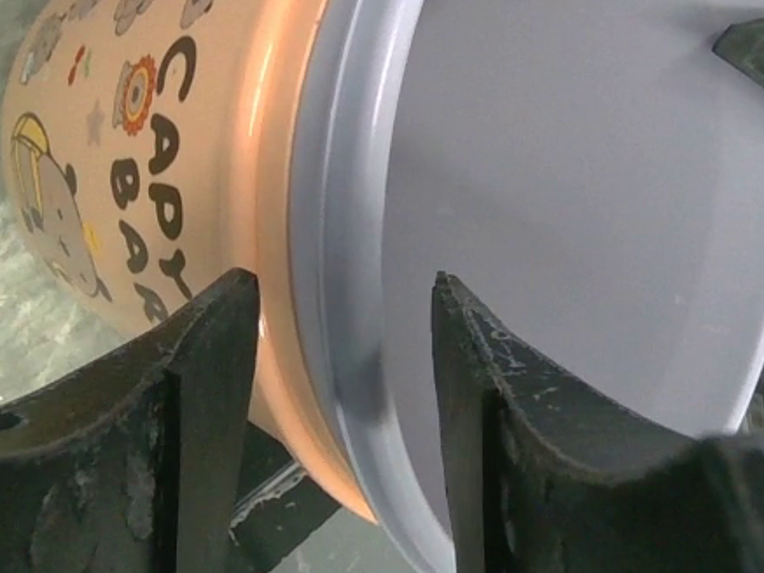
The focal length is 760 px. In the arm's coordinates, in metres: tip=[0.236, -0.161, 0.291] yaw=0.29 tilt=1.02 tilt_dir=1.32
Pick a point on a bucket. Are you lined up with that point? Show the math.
Bucket: at (373, 86)
Where the gripper would land if lowered straight down: (343, 285)
Error right in the image ≈ 0.002 m
Error up in the image ≈ 0.039 m
Image right, in the arm's axes = (cos(yaw), sin(yaw)) = (cos(0.29), sin(0.29)) = (0.958, 0.286)
Image up, in the arm's axes = (-sin(yaw), cos(yaw)) = (-0.286, 0.958)
Move = error right * image right + error up * image up = 0.002 * (0.958, 0.286) + 0.039 * (-0.286, 0.958) = (-0.009, 0.038) m
Target = tip + move = (0.236, -0.161) + (-0.009, 0.038) = (0.227, -0.123) m
Distance to move = sqrt((-0.009)^2 + 0.038^2) = 0.039 m
Lined up (within 0.02 m)? 0.039 >= 0.02, so no
